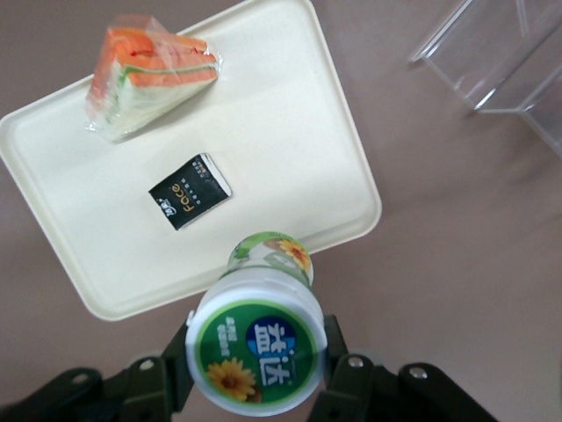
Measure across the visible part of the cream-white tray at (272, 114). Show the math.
Physical size ~ 38.5 cm
Edge pixels: (33, 213), (346, 103)
Apparent size = sqrt((346 - 33)**2 + (213 - 103)**2) = 332 px
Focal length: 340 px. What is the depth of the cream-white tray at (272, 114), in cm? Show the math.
Depth = focal length * physical size / apparent size = 340 * 38.5 / 332 = 39.4 cm
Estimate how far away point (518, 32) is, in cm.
32.8
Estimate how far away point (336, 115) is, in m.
0.358
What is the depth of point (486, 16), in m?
0.327
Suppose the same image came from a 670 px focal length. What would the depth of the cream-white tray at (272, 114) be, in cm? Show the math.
Depth = focal length * physical size / apparent size = 670 * 38.5 / 332 = 77.7 cm
